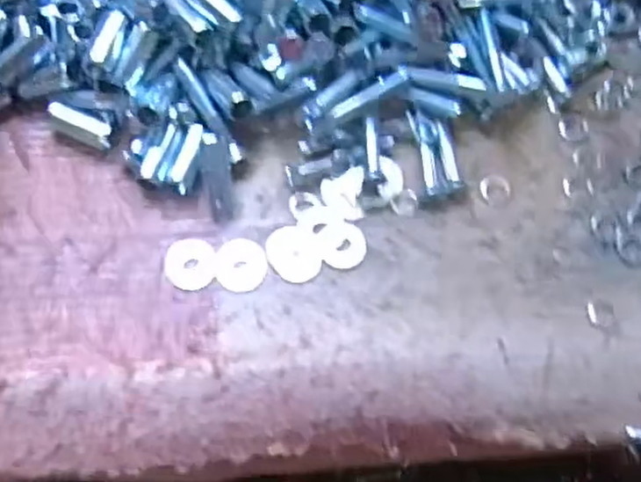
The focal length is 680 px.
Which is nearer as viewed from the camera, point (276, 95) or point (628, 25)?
point (276, 95)

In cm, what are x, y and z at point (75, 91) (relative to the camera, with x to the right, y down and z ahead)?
(-12.3, -7.6, 34.3)

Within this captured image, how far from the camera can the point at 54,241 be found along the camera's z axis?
0.322m

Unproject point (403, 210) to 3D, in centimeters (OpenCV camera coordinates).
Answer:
(4.1, -1.5, 33.3)

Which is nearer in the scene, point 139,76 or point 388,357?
point 388,357

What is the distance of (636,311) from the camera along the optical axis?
0.310 metres

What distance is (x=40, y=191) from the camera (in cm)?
33.6

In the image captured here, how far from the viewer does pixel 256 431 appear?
28.4cm

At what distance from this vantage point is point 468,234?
1.067 ft

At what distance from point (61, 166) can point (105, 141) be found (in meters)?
0.026

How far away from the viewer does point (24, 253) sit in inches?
12.56

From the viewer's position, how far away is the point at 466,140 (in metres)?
0.350

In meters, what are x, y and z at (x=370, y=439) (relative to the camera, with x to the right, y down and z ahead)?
(0.021, 0.083, 0.284)

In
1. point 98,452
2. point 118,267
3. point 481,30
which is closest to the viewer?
point 98,452

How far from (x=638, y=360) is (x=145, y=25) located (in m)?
0.280

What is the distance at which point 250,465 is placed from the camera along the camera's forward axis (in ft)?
0.934

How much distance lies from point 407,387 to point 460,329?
3.7 centimetres

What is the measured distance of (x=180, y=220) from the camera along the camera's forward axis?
0.332m

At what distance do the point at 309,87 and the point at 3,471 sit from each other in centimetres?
21.8

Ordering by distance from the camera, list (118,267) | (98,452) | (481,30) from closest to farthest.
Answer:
(98,452) → (118,267) → (481,30)

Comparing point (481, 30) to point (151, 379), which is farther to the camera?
point (481, 30)

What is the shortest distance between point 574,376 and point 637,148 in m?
0.130

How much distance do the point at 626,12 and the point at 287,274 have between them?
0.783ft
